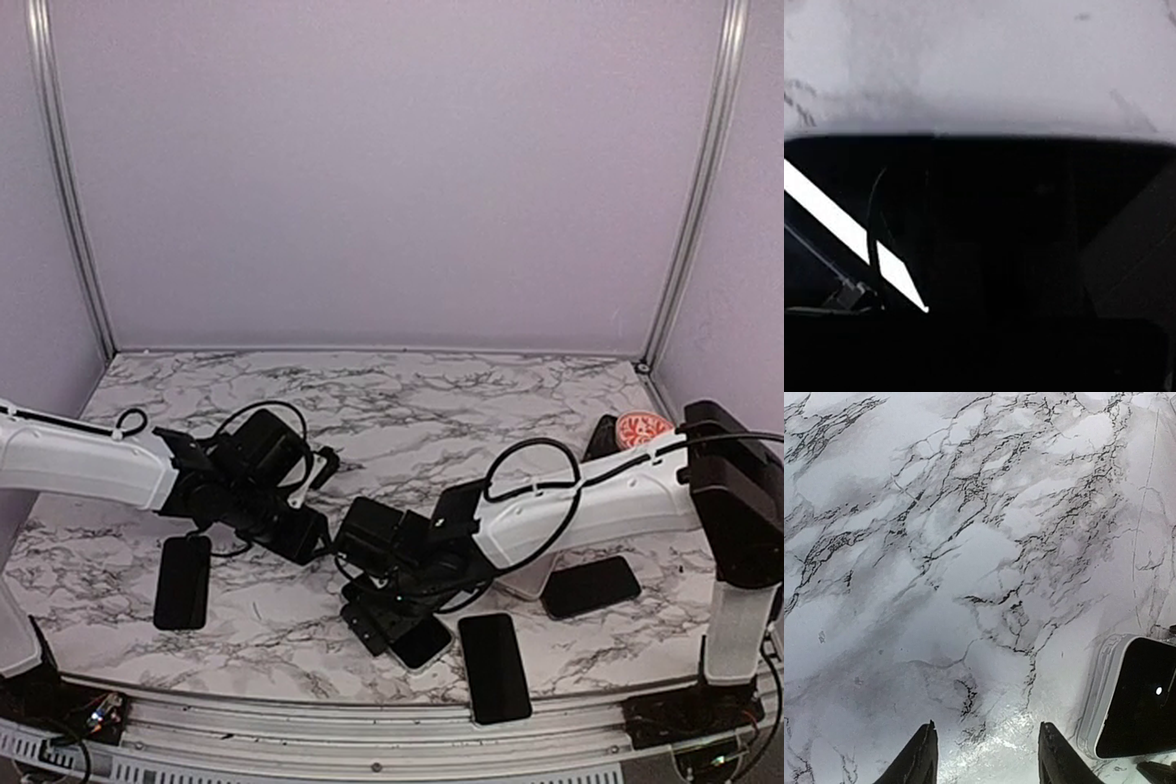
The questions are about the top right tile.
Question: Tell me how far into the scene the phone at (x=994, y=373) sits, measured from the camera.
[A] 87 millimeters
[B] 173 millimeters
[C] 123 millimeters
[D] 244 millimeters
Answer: [A]

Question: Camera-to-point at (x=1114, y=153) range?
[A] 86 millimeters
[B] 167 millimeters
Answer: [A]

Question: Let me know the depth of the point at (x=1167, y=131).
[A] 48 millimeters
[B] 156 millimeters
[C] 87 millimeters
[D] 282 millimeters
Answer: [C]

